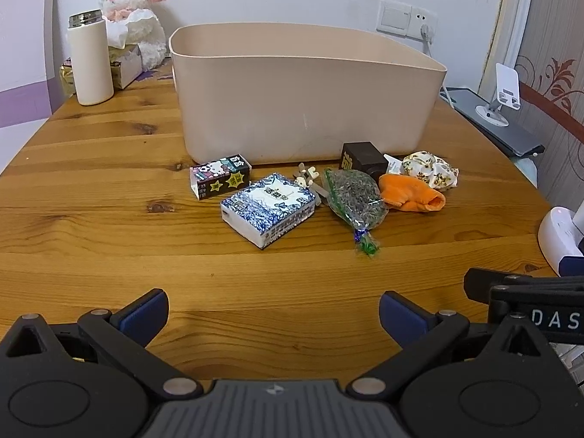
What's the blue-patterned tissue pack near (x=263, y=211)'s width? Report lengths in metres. 0.064
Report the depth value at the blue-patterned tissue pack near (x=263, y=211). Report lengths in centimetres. 23.9
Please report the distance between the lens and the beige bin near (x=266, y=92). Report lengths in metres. 0.255
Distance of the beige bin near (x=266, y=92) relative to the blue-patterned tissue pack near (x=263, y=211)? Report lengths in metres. 0.101
